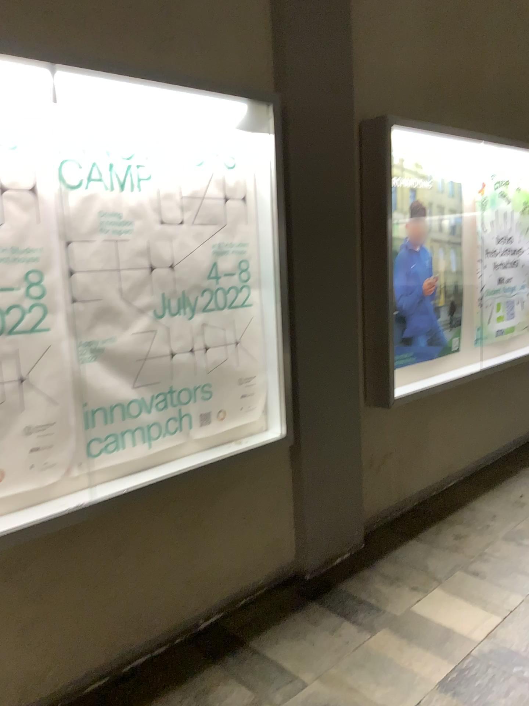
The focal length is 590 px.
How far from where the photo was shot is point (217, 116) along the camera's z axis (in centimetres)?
223

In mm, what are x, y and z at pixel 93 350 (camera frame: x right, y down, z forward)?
(-596, 18, 2062)

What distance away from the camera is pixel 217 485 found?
8.37ft

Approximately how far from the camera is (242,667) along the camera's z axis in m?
2.26

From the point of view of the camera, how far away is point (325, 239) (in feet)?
9.01

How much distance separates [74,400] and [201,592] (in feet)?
3.57

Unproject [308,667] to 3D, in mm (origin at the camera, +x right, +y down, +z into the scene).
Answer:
(173, 1232, 2248)

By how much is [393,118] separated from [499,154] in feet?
3.22

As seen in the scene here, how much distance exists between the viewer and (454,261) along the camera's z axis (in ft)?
11.9

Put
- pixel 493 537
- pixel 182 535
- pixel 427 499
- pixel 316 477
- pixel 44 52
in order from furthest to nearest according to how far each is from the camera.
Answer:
pixel 427 499 → pixel 493 537 → pixel 316 477 → pixel 182 535 → pixel 44 52

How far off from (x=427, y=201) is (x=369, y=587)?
6.96ft

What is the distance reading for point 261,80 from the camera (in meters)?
2.52

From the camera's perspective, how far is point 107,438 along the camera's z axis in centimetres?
213

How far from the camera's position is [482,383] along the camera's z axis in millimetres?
4117

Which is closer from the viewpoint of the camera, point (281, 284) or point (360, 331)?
point (281, 284)

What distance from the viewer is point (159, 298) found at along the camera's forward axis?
2229mm

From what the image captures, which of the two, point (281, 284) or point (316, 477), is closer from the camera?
point (281, 284)

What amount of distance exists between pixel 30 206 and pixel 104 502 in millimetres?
1044

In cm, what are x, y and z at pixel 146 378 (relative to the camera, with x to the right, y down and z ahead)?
(-44, 12, 222)

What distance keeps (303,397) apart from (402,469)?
43.9 inches

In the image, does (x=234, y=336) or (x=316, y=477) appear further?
(x=316, y=477)

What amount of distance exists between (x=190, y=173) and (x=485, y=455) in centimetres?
305

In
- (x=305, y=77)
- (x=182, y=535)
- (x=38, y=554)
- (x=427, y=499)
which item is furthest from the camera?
(x=427, y=499)
